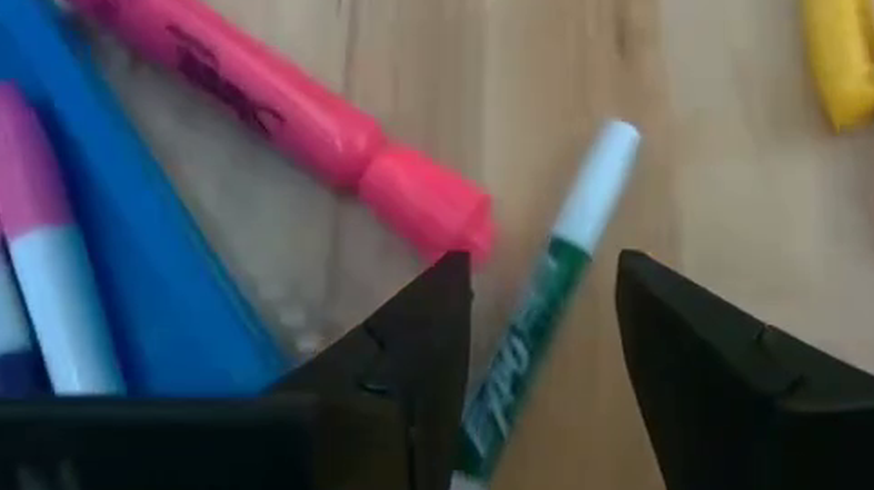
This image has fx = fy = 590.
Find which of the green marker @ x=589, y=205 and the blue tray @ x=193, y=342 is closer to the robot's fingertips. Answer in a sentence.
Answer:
Pretty sure it's the green marker.
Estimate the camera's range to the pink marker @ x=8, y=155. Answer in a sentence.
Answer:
The depth is 12.2 centimetres.
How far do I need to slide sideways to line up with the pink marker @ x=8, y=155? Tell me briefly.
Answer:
11.2 centimetres to the left, more or less.
